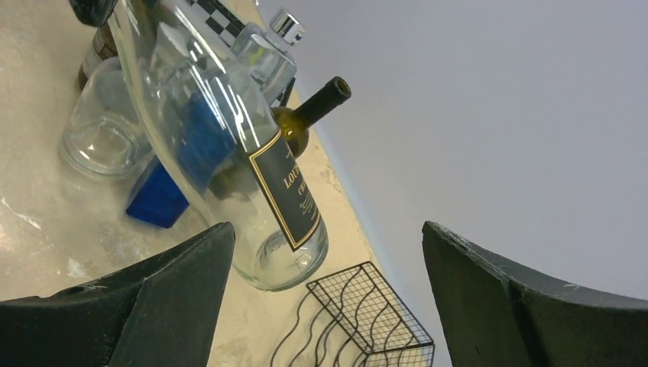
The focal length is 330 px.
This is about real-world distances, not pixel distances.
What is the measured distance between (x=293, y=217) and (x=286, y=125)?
20.2cm

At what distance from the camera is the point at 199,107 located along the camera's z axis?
20.0 centimetres

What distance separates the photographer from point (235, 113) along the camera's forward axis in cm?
20.3

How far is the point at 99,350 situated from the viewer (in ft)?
0.244

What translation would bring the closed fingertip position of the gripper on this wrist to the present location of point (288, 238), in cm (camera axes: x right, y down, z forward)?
(-2.8, 1.0, 9.2)

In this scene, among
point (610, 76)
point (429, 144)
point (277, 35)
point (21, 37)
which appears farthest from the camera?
point (429, 144)

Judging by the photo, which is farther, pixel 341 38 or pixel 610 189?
pixel 341 38

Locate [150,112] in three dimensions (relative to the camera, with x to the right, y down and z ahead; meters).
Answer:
(-0.112, -0.047, 0.207)

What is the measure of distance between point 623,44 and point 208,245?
710 mm

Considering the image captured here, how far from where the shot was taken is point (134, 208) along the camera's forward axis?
0.415 metres

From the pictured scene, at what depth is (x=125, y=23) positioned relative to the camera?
0.599ft

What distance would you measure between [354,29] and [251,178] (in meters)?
0.667

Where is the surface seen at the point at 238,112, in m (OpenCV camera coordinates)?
(-0.056, -0.047, 0.203)

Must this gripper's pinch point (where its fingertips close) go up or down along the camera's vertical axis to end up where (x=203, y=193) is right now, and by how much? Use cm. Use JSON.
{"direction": "up", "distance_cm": 2.3}

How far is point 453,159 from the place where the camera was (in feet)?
2.308

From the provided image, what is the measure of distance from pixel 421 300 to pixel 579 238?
35.5 cm

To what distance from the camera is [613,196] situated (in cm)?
57.3

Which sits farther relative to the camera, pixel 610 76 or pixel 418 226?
pixel 418 226

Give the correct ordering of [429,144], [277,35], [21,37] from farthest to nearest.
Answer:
[429,144] → [21,37] → [277,35]

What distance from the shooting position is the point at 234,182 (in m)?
0.223

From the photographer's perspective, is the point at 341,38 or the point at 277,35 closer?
the point at 277,35

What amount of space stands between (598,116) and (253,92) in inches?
24.64

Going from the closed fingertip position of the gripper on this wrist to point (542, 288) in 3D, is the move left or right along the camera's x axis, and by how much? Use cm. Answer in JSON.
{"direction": "right", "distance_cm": 5.0}

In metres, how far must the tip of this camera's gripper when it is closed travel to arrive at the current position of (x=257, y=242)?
0.110

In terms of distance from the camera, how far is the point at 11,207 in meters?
0.351

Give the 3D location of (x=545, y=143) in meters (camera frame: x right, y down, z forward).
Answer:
(0.402, -0.083, 0.613)

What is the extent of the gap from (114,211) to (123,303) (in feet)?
1.347
